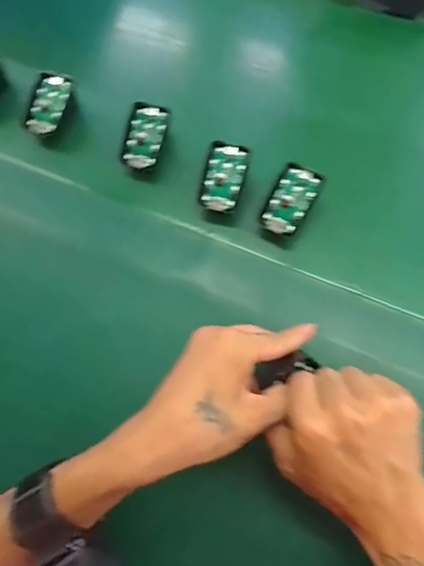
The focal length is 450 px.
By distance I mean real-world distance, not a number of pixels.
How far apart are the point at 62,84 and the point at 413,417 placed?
464 mm

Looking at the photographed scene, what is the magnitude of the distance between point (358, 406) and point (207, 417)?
3.74 inches

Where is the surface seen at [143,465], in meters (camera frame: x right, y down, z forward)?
(-0.041, 0.111, 0.288)

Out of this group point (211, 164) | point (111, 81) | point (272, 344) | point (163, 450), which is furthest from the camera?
point (111, 81)

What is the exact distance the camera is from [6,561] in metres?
0.314

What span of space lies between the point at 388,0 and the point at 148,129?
34.0 cm

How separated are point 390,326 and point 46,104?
0.567 m

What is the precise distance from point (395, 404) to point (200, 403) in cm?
12.5

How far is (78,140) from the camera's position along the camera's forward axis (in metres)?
0.839

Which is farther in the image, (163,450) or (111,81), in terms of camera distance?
(111,81)

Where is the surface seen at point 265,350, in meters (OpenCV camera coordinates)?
(0.037, 0.046, 0.315)

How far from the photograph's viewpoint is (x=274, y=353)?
0.322 meters

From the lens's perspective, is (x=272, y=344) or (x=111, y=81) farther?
(x=111, y=81)

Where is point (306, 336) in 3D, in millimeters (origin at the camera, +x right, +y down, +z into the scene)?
(73, 40, 350)

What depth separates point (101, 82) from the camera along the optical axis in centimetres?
85.1

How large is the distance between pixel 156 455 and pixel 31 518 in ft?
0.319

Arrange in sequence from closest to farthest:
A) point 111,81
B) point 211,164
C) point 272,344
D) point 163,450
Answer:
point 163,450 < point 272,344 < point 211,164 < point 111,81

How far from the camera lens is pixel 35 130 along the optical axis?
493mm

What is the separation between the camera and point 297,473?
1.050ft

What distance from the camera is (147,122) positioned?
1.544 ft

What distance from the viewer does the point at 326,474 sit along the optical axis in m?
0.300

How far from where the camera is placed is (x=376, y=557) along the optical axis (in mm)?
295

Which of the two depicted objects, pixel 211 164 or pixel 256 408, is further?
pixel 211 164
